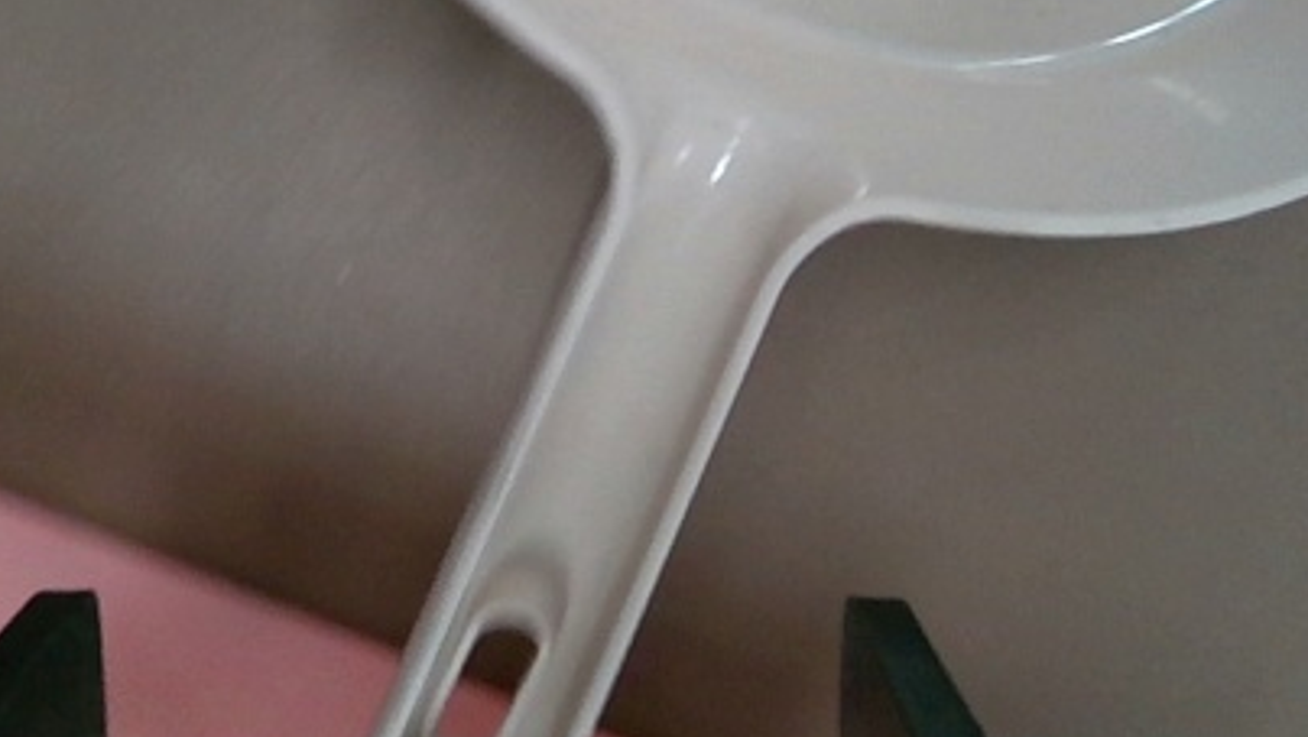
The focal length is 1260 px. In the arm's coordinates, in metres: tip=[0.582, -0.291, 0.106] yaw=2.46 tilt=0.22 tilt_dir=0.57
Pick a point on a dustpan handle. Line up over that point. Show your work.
Dustpan handle: at (576, 508)
Where the gripper would land: (488, 593)
Error right in the image ≈ 0.013 m
Error up in the image ≈ 0.011 m
Image right, in the arm's axes = (cos(yaw), sin(yaw)) = (cos(2.46), sin(2.46)) = (-0.777, 0.630)
Image up, in the arm's axes = (-sin(yaw), cos(yaw)) = (-0.630, -0.777)
Move = error right × image right + error up × image up = 0.013 × (-0.777, 0.630) + 0.011 × (-0.630, -0.777) = (-0.017, 0.000) m
Goal = tip + move = (0.582, -0.291) + (-0.017, 0.000) = (0.565, -0.291) m
Length of the move = √((-0.017)² + 0.000²) = 0.017 m
Lined up to begin with (within 0.02 m)? 0.017 < 0.02, so yes
